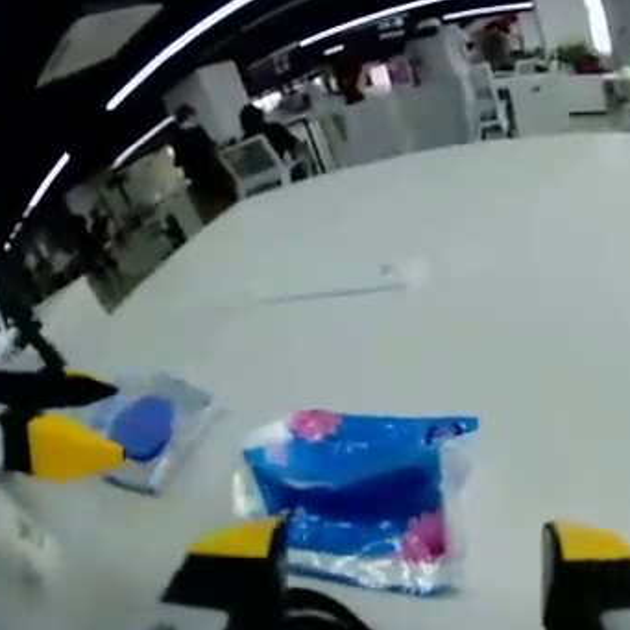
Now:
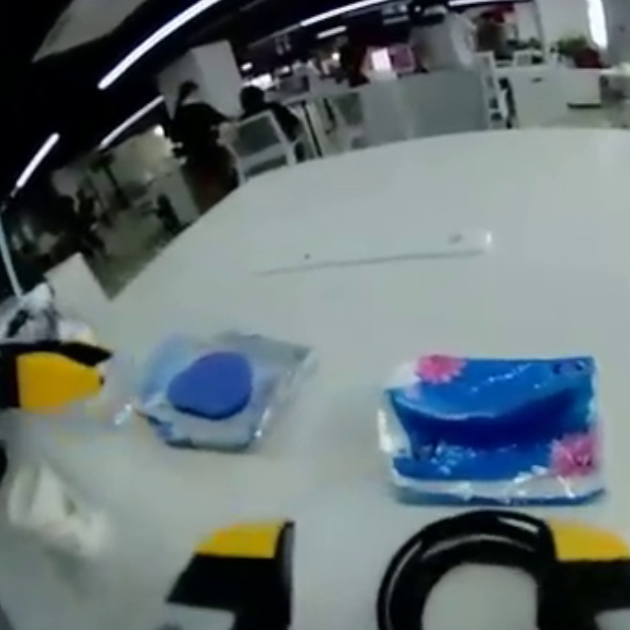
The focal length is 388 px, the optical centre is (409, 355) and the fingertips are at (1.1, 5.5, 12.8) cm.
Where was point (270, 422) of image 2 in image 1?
[170, 469]
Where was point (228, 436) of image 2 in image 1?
[142, 479]
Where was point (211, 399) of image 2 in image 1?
[134, 442]
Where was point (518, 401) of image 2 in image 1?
[364, 474]
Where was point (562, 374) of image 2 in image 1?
[431, 440]
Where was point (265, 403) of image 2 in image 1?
[165, 451]
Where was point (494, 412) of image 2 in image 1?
[336, 484]
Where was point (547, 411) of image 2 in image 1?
[398, 485]
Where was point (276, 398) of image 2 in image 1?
[177, 445]
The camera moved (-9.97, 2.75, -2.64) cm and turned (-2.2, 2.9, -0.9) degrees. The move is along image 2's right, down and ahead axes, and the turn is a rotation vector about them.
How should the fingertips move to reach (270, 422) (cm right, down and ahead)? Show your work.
In image 1: (170, 469)
Lens distortion: too large to triangulate
Depth by eye ≈ 29.6 cm
Right of the camera ≈ -11.2 cm
Down from the camera ≈ 5.4 cm
From the fingertips = (right, down, depth) − fingertips = (-11.2, 5.4, 29.6) − (1.1, 5.5, 12.8) = (-12.3, -0.1, 16.8) cm
Between the fingers? no
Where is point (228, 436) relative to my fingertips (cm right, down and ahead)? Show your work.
In image 1: (142, 479)
Lens distortion: too large to triangulate
Depth by eye ≈ 28.2 cm
Right of the camera ≈ -14.5 cm
Down from the camera ≈ 6.5 cm
From the fingertips = (right, down, depth) − fingertips = (-14.5, 6.5, 28.2) − (1.1, 5.5, 12.8) = (-15.6, 1.0, 15.4) cm
Between the fingers? no
